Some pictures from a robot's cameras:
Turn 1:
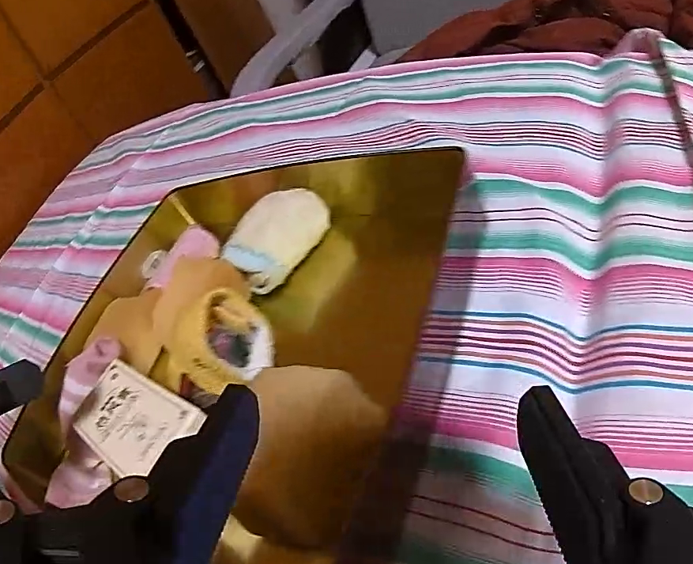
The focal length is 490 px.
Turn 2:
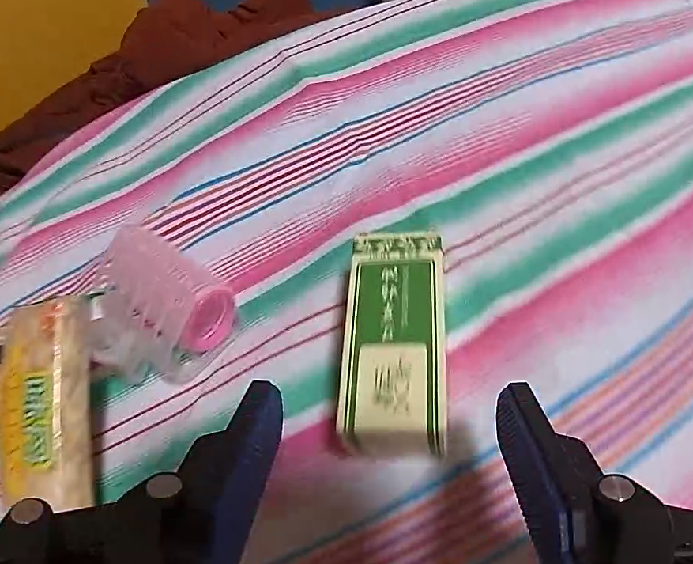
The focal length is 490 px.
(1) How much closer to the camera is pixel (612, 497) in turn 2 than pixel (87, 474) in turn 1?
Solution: 0.181 m
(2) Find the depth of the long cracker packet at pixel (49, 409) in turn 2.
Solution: 0.143 m
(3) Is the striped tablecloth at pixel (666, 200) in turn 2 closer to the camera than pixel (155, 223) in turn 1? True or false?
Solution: true
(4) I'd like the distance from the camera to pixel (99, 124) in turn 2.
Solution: 0.298 m
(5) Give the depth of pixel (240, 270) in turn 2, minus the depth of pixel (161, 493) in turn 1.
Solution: 0.131 m
